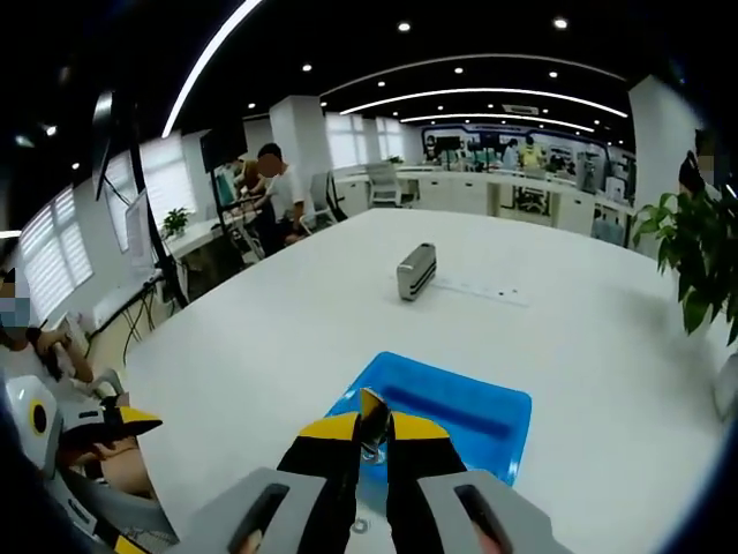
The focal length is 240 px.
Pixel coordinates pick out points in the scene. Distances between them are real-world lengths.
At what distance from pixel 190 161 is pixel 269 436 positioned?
4.468 m

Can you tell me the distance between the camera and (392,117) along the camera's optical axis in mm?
4942

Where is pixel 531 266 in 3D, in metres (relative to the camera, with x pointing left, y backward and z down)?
(-0.369, -0.479, -0.064)

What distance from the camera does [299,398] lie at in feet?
0.895

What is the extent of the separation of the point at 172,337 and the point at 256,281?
0.272 meters

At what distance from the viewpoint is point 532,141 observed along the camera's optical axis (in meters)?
3.127

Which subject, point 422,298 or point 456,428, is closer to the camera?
point 456,428

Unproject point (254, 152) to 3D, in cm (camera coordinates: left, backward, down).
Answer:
(212.4, -348.1, -252.8)

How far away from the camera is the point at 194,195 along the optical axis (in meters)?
2.977

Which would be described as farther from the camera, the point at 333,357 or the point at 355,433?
the point at 333,357

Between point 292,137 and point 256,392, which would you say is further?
point 292,137

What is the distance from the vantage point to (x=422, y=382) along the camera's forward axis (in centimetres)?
23.8

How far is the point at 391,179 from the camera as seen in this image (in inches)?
97.91

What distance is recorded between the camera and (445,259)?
21.79 inches

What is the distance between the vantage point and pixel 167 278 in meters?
0.610

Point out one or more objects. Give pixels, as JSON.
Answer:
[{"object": "potted plant", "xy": [693, 260]}]

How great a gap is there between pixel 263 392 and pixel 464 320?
31.2 cm

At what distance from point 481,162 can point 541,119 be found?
1777mm
